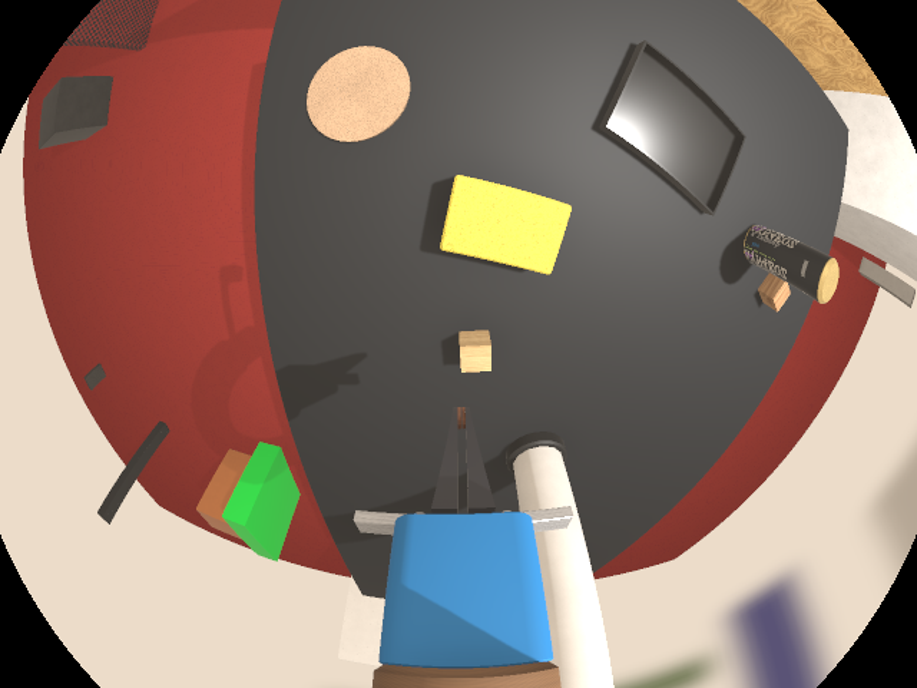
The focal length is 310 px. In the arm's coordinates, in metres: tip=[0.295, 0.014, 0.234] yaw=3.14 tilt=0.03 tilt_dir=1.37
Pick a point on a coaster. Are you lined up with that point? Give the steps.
Coaster: pixel (358, 93)
Where the gripper would land: (460, 306)
Gap right in the picture ~ -0.084 m
Gap up in the picture ~ 0.217 m
Picture right, in the arm's axes = (cos(yaw), sin(yaw)) = (cos(3.14), sin(3.14)) = (-1.000, 0.002)
Picture up, in the arm's axes = (-sin(yaw), cos(yaw)) = (-0.002, -1.000)
Move = gap right * picture right + gap up * picture up = -0.084 * (-1.000, 0.002) + 0.217 * (-0.002, -1.000) = (0.084, -0.217) m
Goal = tip + move = (0.295, 0.014) + (0.084, -0.217) = (0.379, -0.203) m
Length of the move = sqrt(0.084**2 + (-0.217)**2) = 0.233 m
Lined up (within 0.02 m)? 0.233 >= 0.02, so no
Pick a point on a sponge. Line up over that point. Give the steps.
Sponge: pixel (503, 224)
Where the gripper would land: (460, 306)
Gap right in the picture ~ 0.037 m
Gap up in the picture ~ 0.089 m
Picture right, in the arm's axes = (cos(yaw), sin(yaw)) = (cos(3.14), sin(3.14)) = (-1.000, 0.002)
Picture up, in the arm's axes = (-sin(yaw), cos(yaw)) = (-0.002, -1.000)
Move = gap right * picture right + gap up * picture up = 0.037 * (-1.000, 0.002) + 0.089 * (-0.002, -1.000) = (-0.037, -0.089) m
Goal = tip + move = (0.295, 0.014) + (-0.037, -0.089) = (0.258, -0.075) m
Length of the move = sqrt((-0.037)**2 + (-0.089)**2) = 0.096 m
Lined up to begin with (within 0.02 m)? 0.096 >= 0.02, so no
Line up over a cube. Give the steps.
Cube: pixel (474, 351)
Where the gripper would land: (460, 306)
Gap right in the picture ~ 0.013 m
Gap up in the picture ~ -0.035 m
Picture right, in the arm's axes = (cos(yaw), sin(yaw)) = (cos(3.14), sin(3.14)) = (-1.000, 0.002)
Picture up, in the arm's axes = (-sin(yaw), cos(yaw)) = (-0.002, -1.000)
Move = gap right * picture right + gap up * picture up = 0.013 * (-1.000, 0.002) + (-0.035) * (-0.002, -1.000) = (-0.013, 0.035) m
Goal = tip + move = (0.295, 0.014) + (-0.013, 0.035) = (0.282, 0.049) m
Length of the move = sqrt((-0.013)**2 + 0.035**2) = 0.037 m
Lined up to begin with (within 0.02 m)? 0.037 >= 0.02, so no
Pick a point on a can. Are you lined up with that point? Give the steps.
Can: pixel (787, 263)
Where the gripper would land: (460, 306)
Gap right in the picture ~ 0.361 m
Gap up in the picture ~ 0.099 m
Picture right, in the arm's axes = (cos(yaw), sin(yaw)) = (cos(3.14), sin(3.14)) = (-1.000, 0.002)
Picture up, in the arm's axes = (-sin(yaw), cos(yaw)) = (-0.002, -1.000)
Move = gap right * picture right + gap up * picture up = 0.361 * (-1.000, 0.002) + 0.099 * (-0.002, -1.000) = (-0.361, -0.098) m
Goal = tip + move = (0.295, 0.014) + (-0.361, -0.098) = (-0.066, -0.084) m
Length of the move = sqrt((-0.361)**2 + (-0.098)**2) = 0.374 m
Lined up (within 0.02 m)? 0.374 >= 0.02, so no
